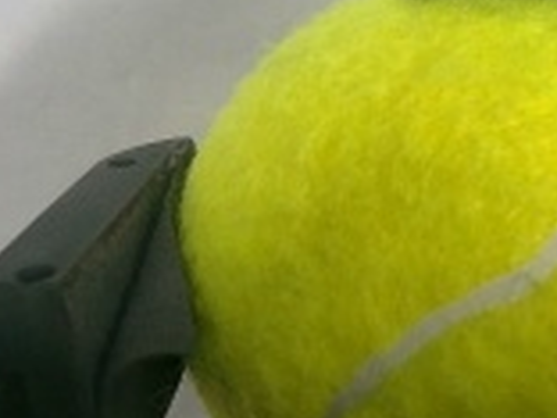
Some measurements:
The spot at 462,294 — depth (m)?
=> The camera is 0.06m from the spot at 462,294.
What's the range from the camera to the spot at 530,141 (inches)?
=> 2in, roughly.
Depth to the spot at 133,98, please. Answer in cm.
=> Somewhere near 15cm.
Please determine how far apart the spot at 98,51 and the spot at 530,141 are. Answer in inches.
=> About 4in apart.
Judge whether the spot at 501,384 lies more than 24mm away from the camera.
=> yes
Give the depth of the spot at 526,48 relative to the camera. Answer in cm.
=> Depth: 6cm.
